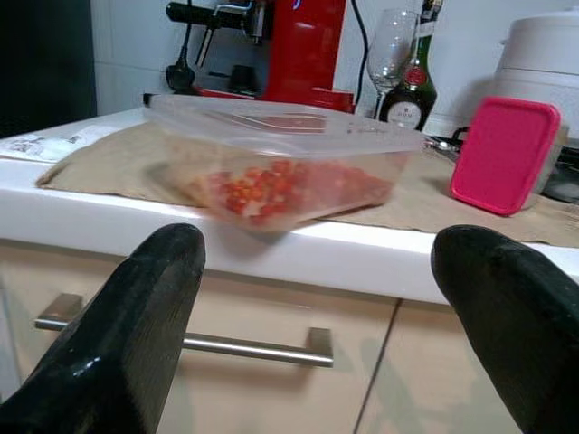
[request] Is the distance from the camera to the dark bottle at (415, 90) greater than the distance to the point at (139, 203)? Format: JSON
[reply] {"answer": true}
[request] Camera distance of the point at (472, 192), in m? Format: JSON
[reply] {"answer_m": 0.336}
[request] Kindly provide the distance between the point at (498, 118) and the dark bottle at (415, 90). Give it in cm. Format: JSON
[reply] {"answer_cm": 35.5}
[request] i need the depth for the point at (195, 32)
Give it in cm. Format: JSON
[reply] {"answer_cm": 67.0}
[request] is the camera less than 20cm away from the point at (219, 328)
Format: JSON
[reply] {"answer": false}
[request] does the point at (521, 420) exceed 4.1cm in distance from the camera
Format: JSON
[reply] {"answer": true}
